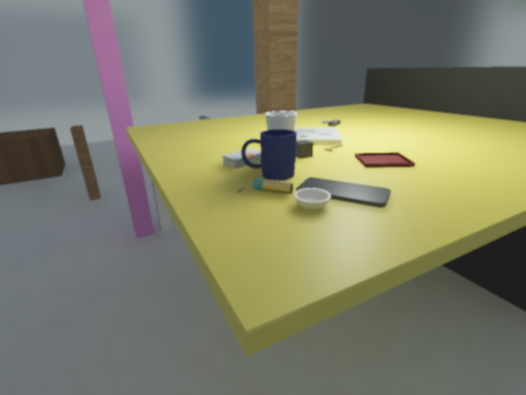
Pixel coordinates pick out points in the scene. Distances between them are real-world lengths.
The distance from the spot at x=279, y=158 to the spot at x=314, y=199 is 11.9 cm.
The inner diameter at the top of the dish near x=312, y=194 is 5.0 cm.
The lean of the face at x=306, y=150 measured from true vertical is 0°.
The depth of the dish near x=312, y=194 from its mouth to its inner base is 1.3 cm.
